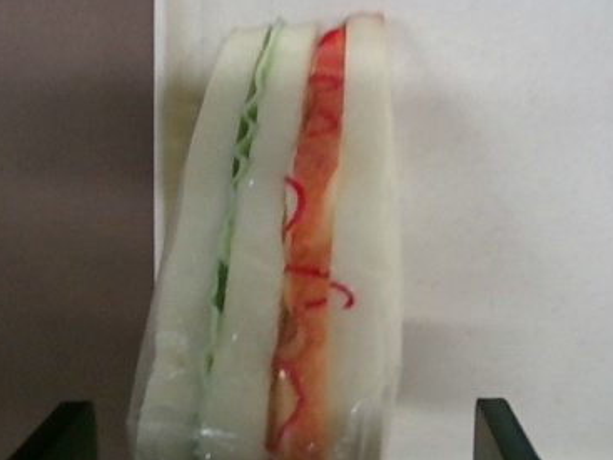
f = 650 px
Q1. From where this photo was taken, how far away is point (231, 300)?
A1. 5.5in

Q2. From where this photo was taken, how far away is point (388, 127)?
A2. 6.6in

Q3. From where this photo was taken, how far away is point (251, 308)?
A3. 5.5in

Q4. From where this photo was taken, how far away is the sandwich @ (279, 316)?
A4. 5.5in

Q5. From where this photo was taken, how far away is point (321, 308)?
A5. 5.5in

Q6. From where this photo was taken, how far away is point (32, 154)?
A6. 8.7in

